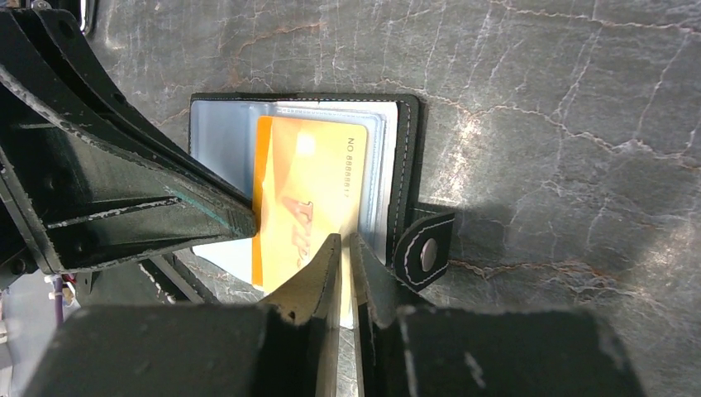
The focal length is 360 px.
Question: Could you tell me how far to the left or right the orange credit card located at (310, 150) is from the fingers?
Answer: 16 mm left

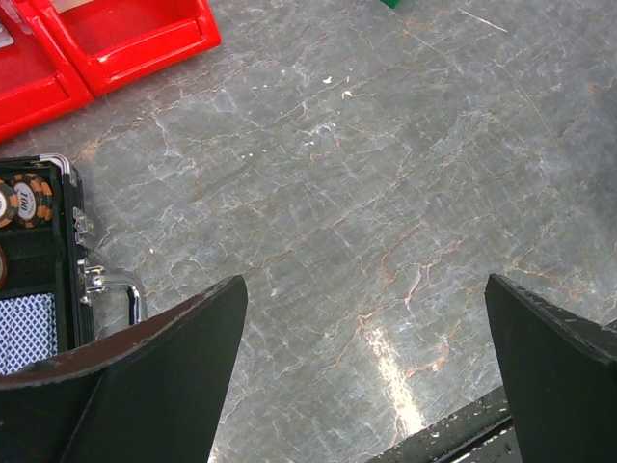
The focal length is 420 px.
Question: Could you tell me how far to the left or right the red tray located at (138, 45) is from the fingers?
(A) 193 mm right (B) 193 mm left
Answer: (B)

